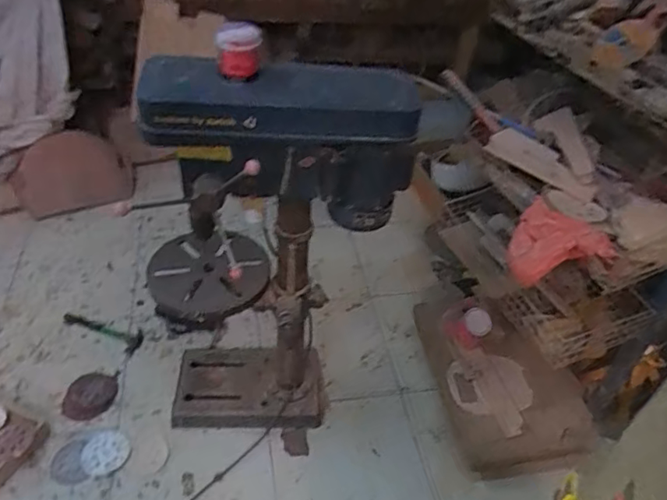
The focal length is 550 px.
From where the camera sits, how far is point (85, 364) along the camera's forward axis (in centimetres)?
162.7

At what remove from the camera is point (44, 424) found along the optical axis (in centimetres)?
140.0

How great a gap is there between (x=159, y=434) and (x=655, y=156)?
1532 millimetres

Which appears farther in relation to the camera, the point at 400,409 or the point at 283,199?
the point at 400,409

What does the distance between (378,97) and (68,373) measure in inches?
49.00

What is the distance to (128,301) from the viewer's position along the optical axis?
1.753 m

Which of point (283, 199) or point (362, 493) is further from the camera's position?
point (362, 493)

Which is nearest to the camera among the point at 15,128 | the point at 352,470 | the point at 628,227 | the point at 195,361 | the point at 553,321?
the point at 628,227

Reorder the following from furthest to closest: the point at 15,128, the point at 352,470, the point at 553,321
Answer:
the point at 15,128 → the point at 352,470 → the point at 553,321

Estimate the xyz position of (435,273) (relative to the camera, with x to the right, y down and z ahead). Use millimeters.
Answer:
(349, 81, 1870)

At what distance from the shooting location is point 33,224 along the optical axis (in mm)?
2073

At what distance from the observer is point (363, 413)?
5.051ft

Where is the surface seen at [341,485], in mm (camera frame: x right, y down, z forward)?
(21, 595, 1385)

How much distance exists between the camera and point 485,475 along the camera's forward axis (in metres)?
1.365

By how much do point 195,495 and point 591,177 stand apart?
1157 mm

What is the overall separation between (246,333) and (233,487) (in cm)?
46.6

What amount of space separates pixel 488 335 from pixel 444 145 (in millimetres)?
968

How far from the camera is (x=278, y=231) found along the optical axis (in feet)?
3.920

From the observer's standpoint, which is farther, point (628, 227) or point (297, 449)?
point (297, 449)

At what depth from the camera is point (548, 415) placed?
1.379 m

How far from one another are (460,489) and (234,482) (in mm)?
560

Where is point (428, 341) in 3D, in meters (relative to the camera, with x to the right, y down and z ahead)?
(0.277, 0.266, 1.592)

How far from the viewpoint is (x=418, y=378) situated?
5.295 feet
